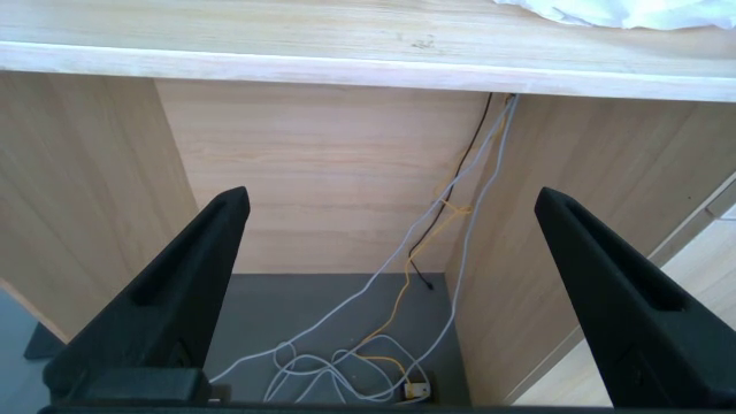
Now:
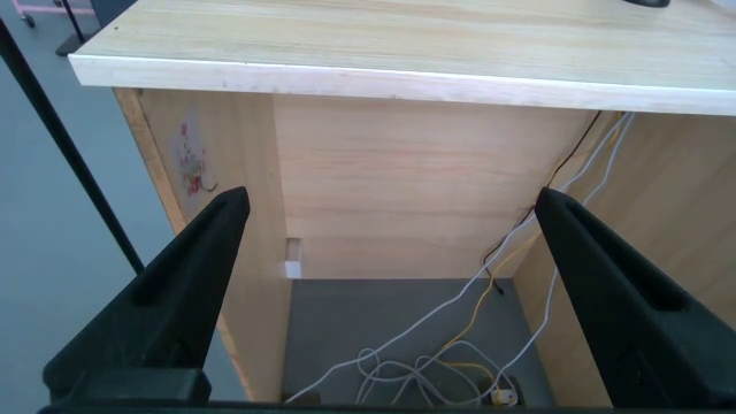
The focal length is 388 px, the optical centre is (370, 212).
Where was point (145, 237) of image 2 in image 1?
hidden
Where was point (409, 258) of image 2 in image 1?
[334, 252]
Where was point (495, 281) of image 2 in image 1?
[420, 275]
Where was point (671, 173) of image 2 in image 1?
[541, 162]
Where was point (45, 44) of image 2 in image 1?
hidden
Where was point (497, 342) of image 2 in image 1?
[418, 336]
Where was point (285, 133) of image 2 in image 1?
[178, 126]
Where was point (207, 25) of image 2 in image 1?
out of view
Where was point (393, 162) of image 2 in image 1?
[293, 155]
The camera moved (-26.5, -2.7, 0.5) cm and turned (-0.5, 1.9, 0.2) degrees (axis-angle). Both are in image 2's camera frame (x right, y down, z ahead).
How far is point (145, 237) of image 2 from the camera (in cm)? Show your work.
In image 1: hidden, so can't triangulate
Estimated depth ≈ 142.0 cm
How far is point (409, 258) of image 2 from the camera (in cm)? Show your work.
In image 1: (334, 252)
Lens distortion: small
With the camera's turn undone = (334, 252) rotated by (0.5, -1.9, -0.2) degrees = (321, 249)
Parallax in x = 321 − 409 = -88 px
Pixels from centre = 321 − 370 = -49 px
Depth = (focal length × move right − pixels from centre × move ahead) / parallax = (388 × (-26.5) − (-49) × 0.5) / (-88) = (-10282 − (-24.5)) / (-88) = -10257.5 / (-88) = 116.6 cm
